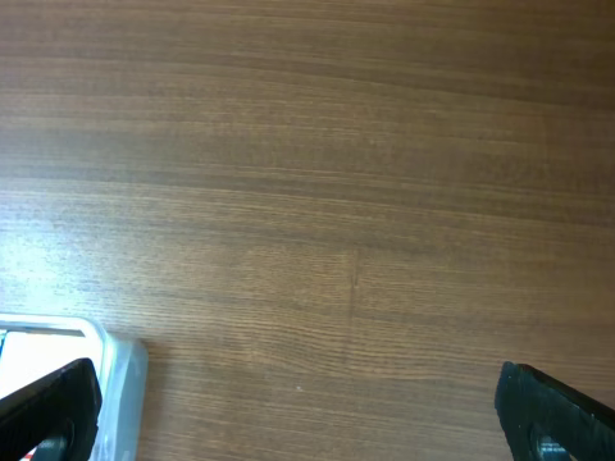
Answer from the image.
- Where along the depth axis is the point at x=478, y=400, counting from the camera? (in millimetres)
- around 315 millimetres
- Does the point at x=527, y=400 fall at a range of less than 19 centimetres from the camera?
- yes
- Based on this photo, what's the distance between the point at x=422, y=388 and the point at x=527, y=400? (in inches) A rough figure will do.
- around 10 inches
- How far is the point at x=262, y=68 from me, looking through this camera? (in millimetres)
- around 411 millimetres
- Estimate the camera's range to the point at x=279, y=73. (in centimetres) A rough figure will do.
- around 41 centimetres
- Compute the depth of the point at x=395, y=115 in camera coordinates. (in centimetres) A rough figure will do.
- around 39 centimetres
